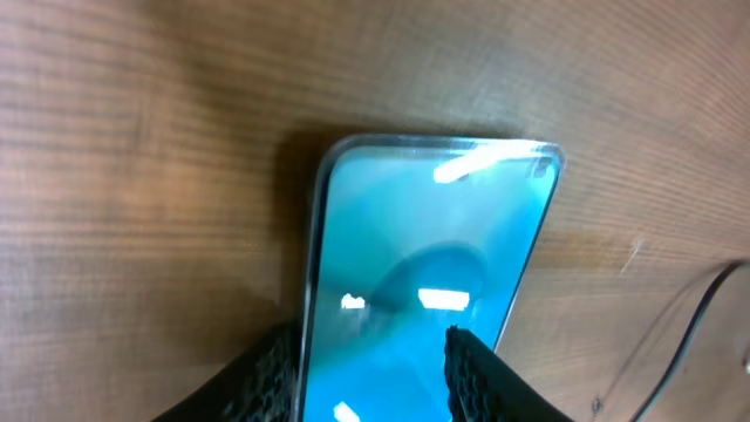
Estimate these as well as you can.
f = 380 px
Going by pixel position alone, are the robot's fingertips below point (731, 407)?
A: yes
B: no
B
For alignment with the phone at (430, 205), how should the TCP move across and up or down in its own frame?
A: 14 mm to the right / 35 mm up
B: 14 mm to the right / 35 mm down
A
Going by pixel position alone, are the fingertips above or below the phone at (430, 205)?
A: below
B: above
A
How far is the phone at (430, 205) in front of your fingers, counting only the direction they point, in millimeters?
9 mm.
